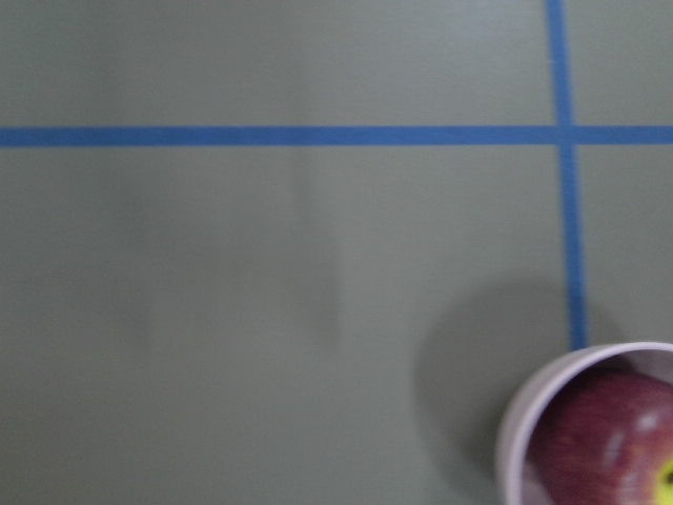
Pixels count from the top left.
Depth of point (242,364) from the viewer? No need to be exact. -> ~25cm
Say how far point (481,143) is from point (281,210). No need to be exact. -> ~11cm
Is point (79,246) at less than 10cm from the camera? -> No
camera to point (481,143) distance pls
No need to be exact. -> ~25cm
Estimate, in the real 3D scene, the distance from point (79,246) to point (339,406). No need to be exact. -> ~15cm
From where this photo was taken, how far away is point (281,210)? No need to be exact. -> ~25cm
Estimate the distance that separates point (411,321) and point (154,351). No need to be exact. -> ~13cm
